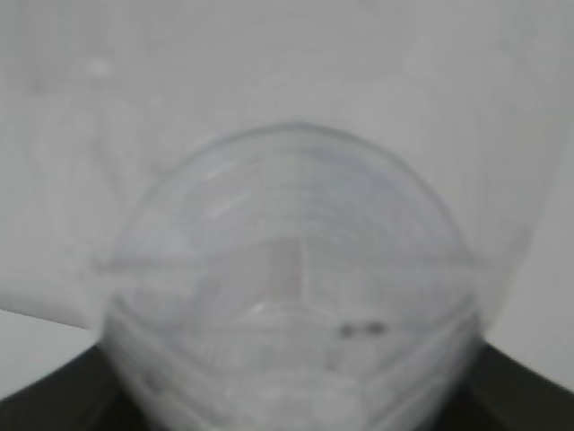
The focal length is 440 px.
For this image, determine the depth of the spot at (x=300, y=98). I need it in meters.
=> 0.330 m.
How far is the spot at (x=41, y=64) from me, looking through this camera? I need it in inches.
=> 13.4 in.
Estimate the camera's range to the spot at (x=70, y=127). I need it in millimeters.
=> 358 mm.
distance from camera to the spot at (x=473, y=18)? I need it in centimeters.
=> 30.5 cm.
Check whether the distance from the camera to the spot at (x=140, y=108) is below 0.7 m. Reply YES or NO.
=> YES.
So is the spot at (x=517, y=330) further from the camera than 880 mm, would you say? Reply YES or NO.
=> NO.
